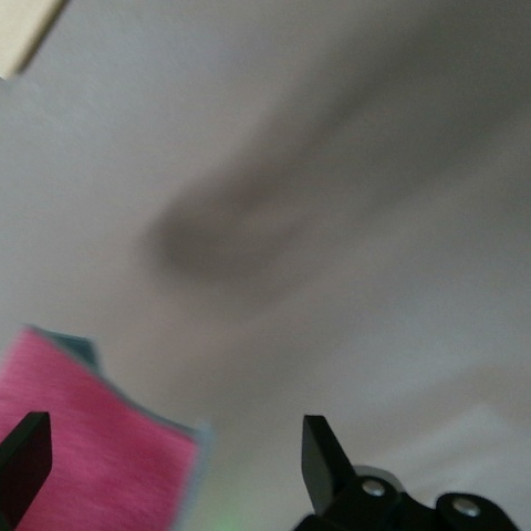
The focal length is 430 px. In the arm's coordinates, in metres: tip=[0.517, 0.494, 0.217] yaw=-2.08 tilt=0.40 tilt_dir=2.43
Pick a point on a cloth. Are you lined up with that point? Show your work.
Cloth: pixel (74, 437)
Where the gripper would land: (213, 211)
Gap right in the picture ≈ -0.041 m
Gap up in the picture ≈ -0.006 m
Picture right, in the arm's axes = (cos(yaw), sin(yaw)) = (cos(-2.08), sin(-2.08)) = (-0.487, -0.873)
Picture up, in the arm's axes = (-sin(yaw), cos(yaw)) = (0.873, -0.487)
Move = gap right × picture right + gap up × picture up = -0.041 × (-0.487, -0.873) + (-0.006) × (0.873, -0.487) = (0.015, 0.039) m
New position = tip + move = (0.517, 0.494) + (0.015, 0.039) = (0.532, 0.533) m
Distance to move = √(0.015² + 0.039²) = 0.042 m
Lined up (within 0.02 m)? 0.042 ≥ 0.02, so no
